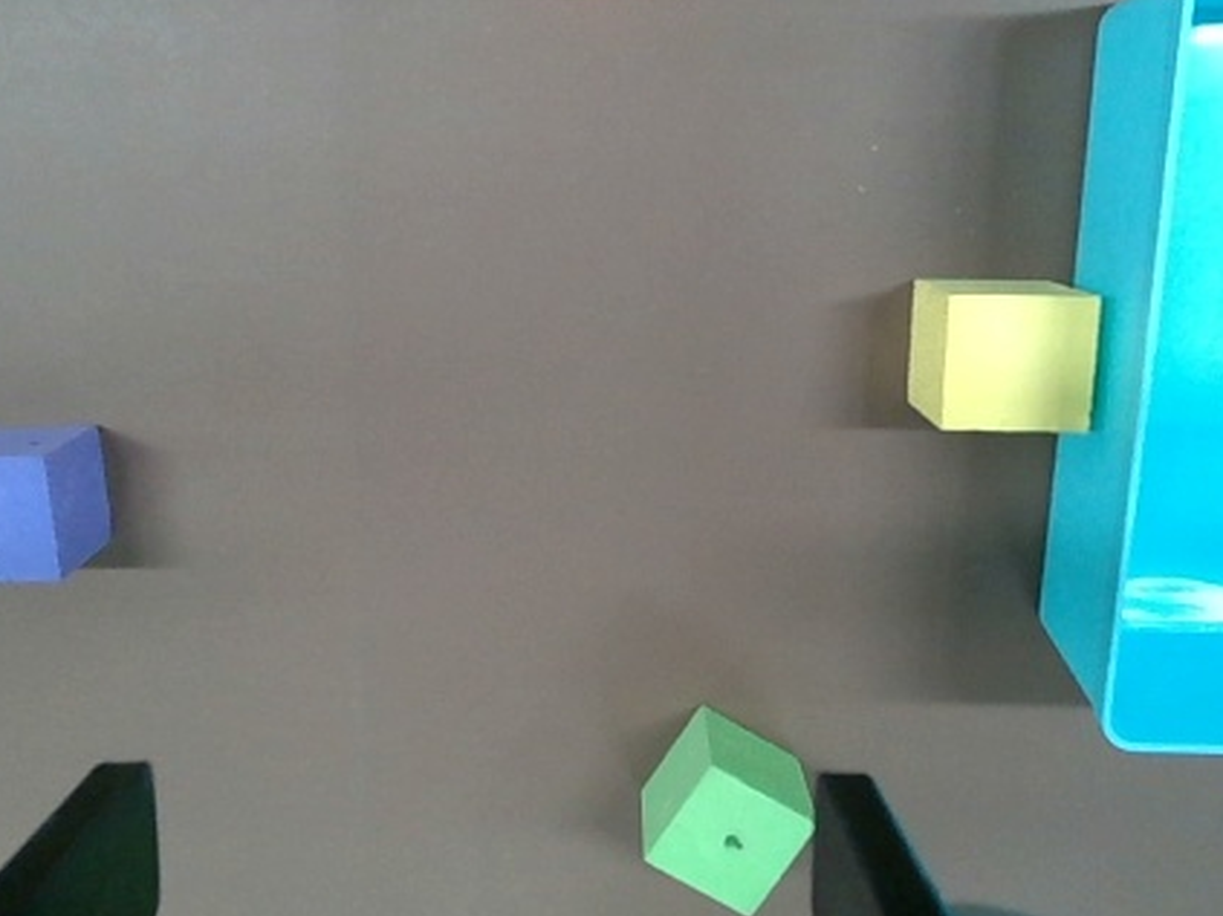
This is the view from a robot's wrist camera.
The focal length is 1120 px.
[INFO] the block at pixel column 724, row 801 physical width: 7.9 centimetres
